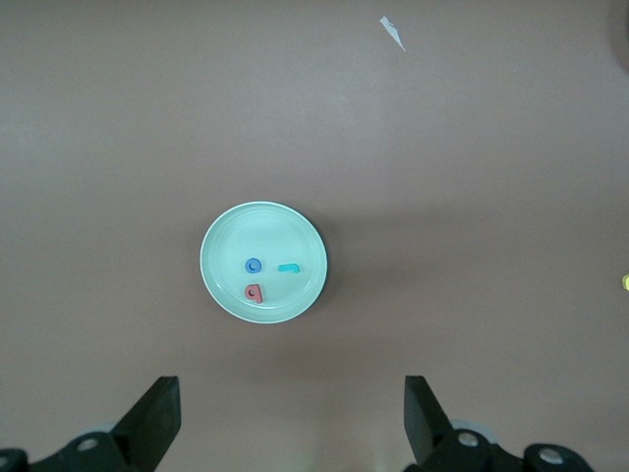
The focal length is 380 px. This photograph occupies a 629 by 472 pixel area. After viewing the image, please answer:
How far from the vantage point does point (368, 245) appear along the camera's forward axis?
606mm

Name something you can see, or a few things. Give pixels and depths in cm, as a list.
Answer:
- green plate [227,237]: 60.2 cm

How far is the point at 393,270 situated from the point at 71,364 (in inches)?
23.31

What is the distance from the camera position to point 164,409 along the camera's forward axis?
5.34 inches

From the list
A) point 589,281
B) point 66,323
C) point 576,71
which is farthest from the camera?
point 66,323

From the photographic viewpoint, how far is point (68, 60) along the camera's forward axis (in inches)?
21.87

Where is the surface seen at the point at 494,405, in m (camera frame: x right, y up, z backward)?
(0.311, -0.290, -0.663)

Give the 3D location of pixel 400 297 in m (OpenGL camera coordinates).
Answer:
(0.136, -0.094, -0.624)

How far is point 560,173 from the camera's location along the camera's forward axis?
0.568m

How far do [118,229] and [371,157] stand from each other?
0.420 meters

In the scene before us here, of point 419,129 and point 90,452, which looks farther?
point 419,129

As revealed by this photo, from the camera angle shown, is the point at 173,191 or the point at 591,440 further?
the point at 591,440

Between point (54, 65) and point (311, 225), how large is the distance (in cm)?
44.7

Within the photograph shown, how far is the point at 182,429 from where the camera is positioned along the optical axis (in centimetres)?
69.9

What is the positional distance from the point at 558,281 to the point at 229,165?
0.553 metres

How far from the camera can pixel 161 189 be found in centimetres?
59.6

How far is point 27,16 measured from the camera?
21.39 inches

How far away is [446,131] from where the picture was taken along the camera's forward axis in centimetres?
56.1
